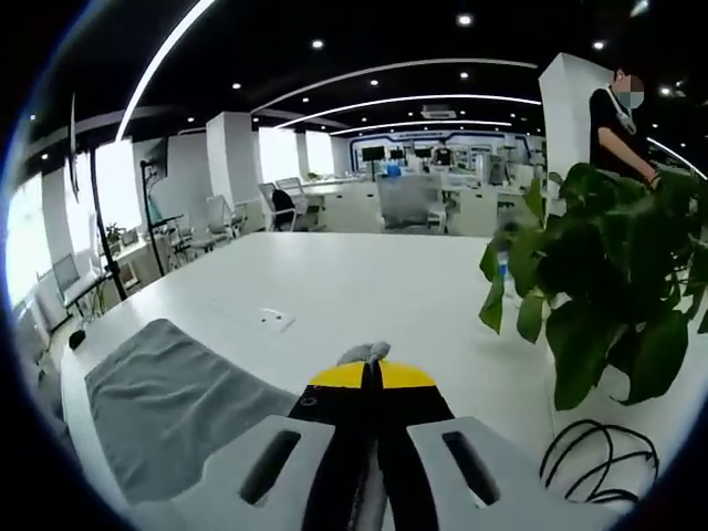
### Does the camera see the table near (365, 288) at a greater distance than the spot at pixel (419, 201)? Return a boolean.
false

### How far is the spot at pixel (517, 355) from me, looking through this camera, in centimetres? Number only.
28.4

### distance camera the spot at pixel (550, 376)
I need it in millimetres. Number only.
227

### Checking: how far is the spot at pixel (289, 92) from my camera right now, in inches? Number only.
135.6

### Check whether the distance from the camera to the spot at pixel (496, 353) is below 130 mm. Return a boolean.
false

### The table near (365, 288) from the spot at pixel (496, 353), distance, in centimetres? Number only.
31.8

